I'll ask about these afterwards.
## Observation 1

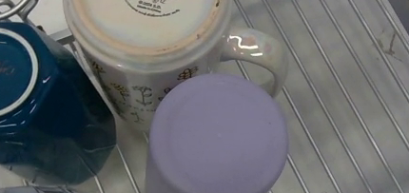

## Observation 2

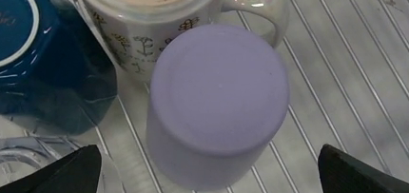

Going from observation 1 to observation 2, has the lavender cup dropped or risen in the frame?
risen
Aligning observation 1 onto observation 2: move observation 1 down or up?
up
